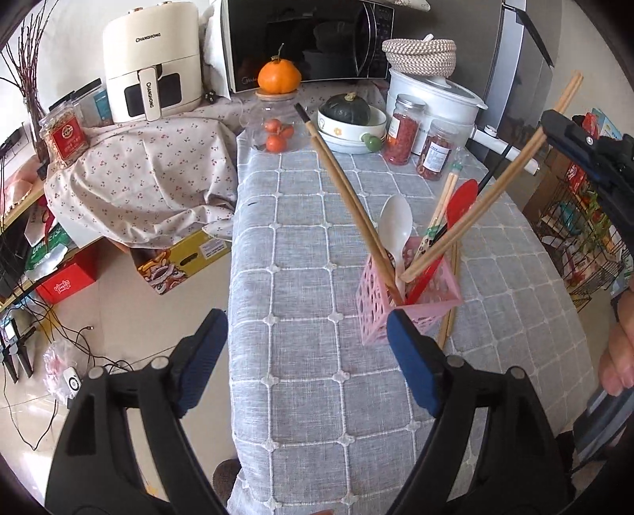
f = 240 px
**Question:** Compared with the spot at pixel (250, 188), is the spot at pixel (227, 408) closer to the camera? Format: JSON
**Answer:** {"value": false}

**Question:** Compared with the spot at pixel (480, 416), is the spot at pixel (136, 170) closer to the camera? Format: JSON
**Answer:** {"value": false}

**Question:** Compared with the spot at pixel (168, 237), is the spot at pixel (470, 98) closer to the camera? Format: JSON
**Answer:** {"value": true}

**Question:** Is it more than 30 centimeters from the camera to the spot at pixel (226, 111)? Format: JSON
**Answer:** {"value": true}

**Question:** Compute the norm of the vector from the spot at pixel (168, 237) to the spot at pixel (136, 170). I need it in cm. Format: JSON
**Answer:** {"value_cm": 19.5}

